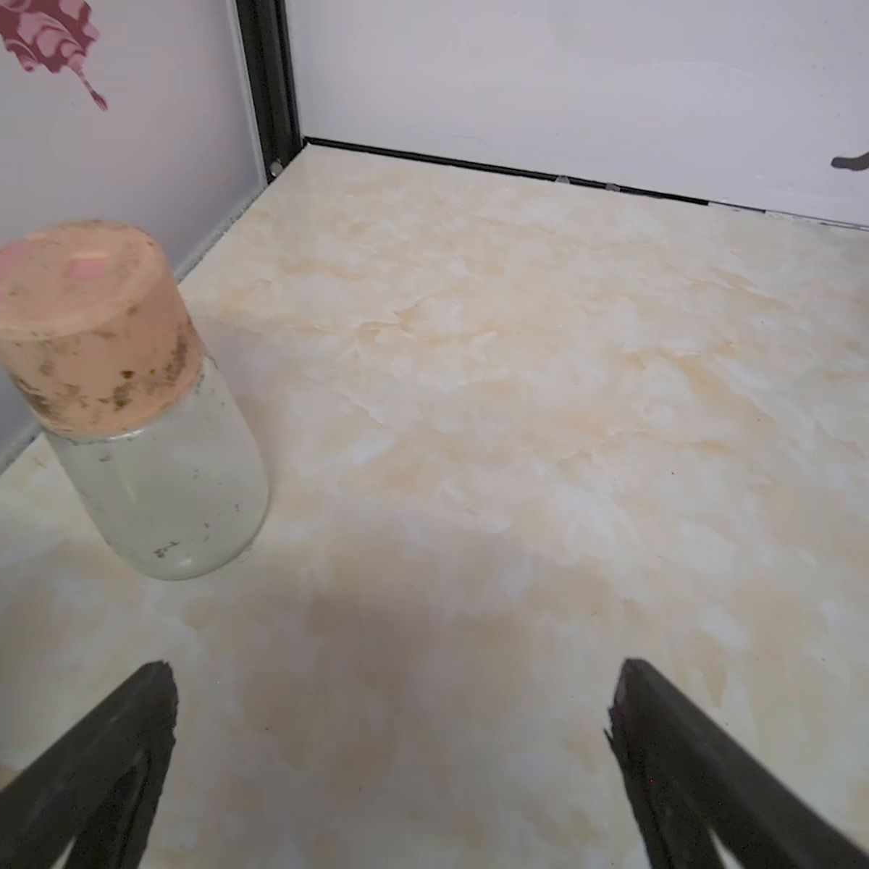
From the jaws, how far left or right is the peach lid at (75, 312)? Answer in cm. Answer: Left 7.6 cm
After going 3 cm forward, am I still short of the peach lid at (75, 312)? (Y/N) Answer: Y
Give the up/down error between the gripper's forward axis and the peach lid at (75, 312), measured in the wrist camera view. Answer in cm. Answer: Up 5.6 cm
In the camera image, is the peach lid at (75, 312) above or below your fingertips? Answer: Above
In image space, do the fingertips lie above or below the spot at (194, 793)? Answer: Above
